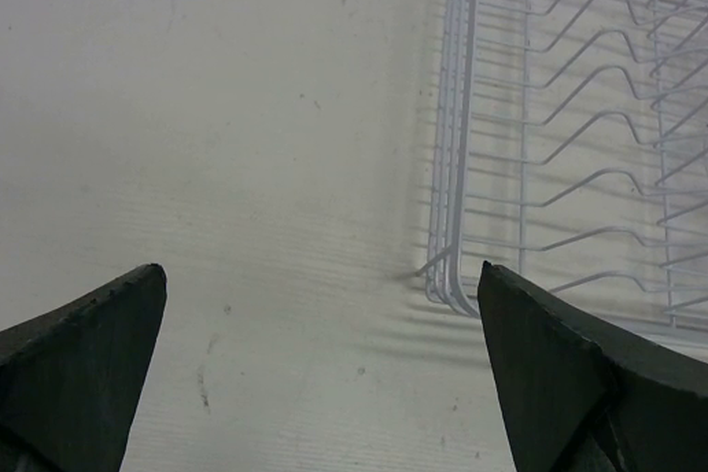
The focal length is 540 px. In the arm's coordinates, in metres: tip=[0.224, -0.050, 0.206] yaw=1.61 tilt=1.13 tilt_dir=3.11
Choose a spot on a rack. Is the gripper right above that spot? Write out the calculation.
Rack: at (579, 140)
Where the gripper would land: (281, 340)
Offset right in the picture ≈ 0.221 m
Offset up in the picture ≈ 0.147 m
Picture right, in the arm's axes = (cos(yaw), sin(yaw)) = (cos(1.61), sin(1.61)) = (-0.039, 0.999)
Picture up, in the arm's axes = (-sin(yaw), cos(yaw)) = (-0.999, -0.039)
Move = offset right × picture right + offset up × picture up = 0.221 × (-0.039, 0.999) + 0.147 × (-0.999, -0.039) = (-0.155, 0.215) m
Goal = tip + move = (0.224, -0.050) + (-0.155, 0.215) = (0.069, 0.165) m
Length of the move = √((-0.155)² + 0.215²) = 0.265 m
Lined up (within 0.02 m)? 0.265 ≥ 0.02, so no
